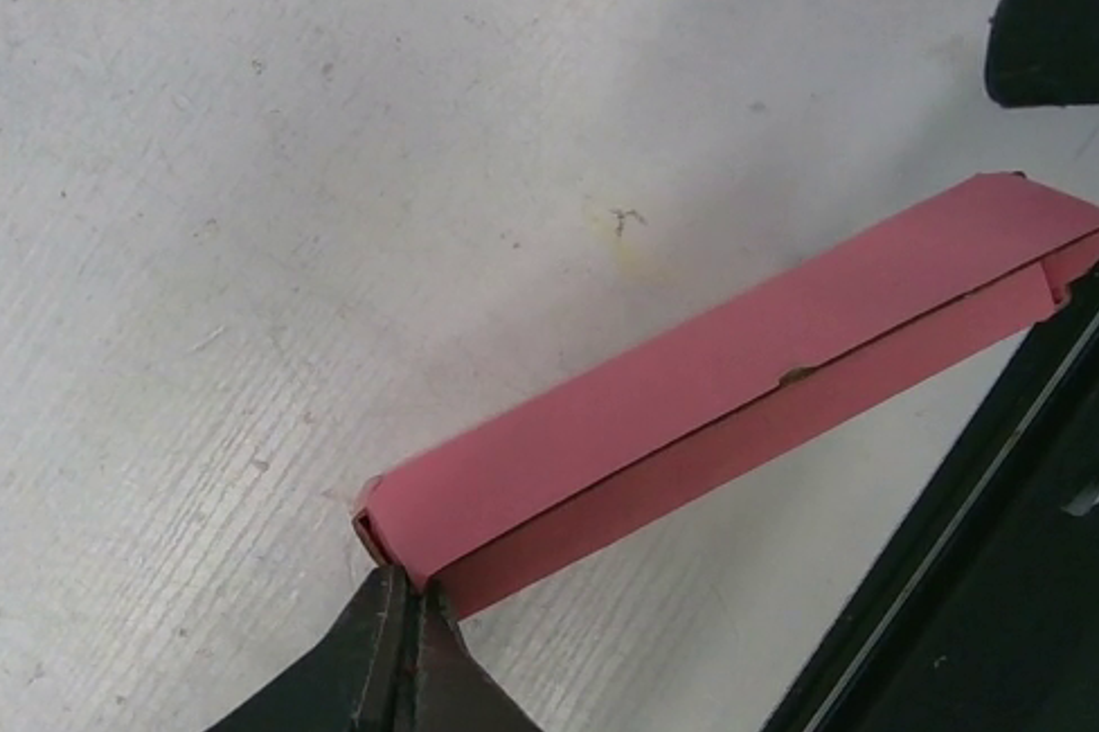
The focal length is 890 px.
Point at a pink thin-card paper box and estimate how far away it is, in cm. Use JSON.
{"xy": [564, 474], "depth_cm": 14.4}
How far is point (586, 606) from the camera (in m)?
0.229
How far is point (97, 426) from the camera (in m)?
0.224
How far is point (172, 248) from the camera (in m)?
0.223
